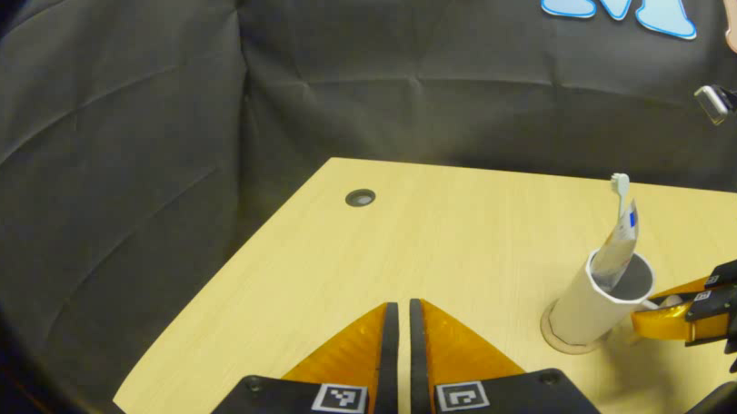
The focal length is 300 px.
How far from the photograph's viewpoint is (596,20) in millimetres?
338

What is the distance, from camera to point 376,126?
0.75 m

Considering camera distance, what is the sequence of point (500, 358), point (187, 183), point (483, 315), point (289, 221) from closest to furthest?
point (500, 358), point (483, 315), point (289, 221), point (187, 183)

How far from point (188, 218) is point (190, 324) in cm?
58.7

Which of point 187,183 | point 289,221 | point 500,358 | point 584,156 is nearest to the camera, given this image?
point 500,358

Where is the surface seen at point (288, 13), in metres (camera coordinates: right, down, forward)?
(-0.251, -0.618, 0.628)

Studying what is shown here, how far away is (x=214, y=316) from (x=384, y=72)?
26.93 inches

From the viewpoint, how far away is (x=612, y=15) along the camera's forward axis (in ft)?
1.01

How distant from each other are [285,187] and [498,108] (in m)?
0.80

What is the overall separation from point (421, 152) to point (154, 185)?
2.458ft

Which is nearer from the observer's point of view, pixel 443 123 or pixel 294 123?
pixel 443 123

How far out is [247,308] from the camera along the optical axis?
12.50 inches

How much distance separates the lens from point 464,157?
678 mm

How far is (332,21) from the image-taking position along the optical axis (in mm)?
609

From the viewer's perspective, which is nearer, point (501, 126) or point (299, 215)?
point (299, 215)

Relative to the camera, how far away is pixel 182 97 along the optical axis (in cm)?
63.2

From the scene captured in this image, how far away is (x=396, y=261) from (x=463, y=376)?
28.5cm

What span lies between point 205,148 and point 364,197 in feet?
1.91

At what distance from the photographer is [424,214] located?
0.44m

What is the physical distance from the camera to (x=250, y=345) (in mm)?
270

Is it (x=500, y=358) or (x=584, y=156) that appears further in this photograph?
(x=584, y=156)

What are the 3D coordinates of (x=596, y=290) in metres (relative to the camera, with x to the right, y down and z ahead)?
(0.177, 0.084, 0.168)

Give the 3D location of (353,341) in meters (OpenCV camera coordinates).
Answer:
(-0.007, 0.064, 0.108)
